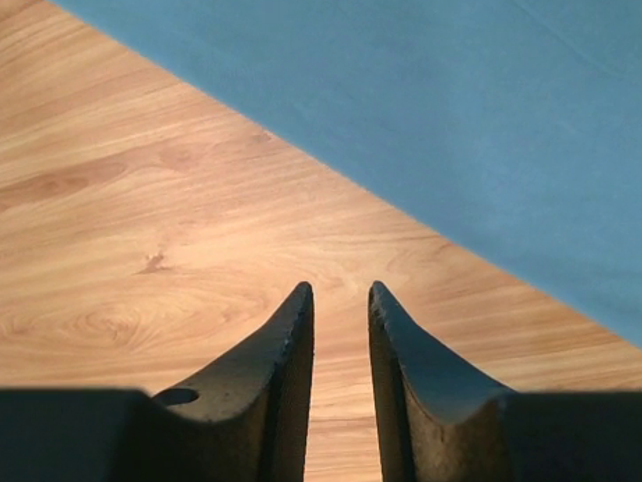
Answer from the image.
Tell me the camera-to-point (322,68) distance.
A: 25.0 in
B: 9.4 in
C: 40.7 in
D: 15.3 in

B

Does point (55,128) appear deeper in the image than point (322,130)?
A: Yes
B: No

A

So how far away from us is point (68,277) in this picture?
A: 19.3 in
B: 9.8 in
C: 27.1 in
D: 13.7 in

D

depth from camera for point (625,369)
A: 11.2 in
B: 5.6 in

A

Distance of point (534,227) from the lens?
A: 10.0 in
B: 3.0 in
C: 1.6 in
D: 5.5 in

A

